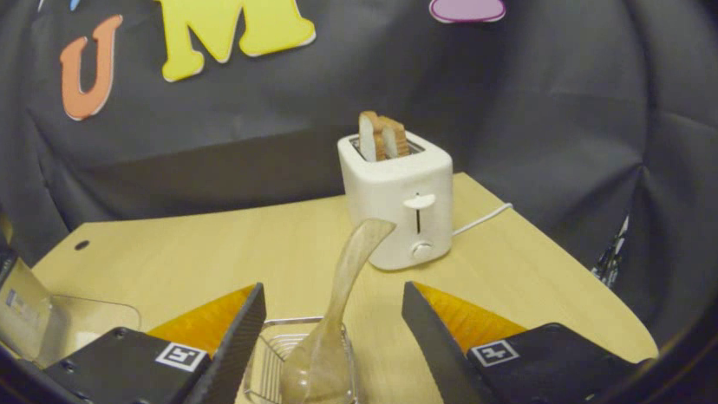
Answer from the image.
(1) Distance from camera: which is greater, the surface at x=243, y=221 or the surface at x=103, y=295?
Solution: surface at x=243, y=221
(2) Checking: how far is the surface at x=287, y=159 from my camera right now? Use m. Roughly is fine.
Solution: 0.55
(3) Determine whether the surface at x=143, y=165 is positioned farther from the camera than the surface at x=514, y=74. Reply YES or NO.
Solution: YES
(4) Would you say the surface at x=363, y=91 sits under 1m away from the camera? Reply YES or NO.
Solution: YES
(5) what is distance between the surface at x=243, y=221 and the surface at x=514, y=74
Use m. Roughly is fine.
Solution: 0.65
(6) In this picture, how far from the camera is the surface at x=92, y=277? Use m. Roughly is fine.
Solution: 0.37
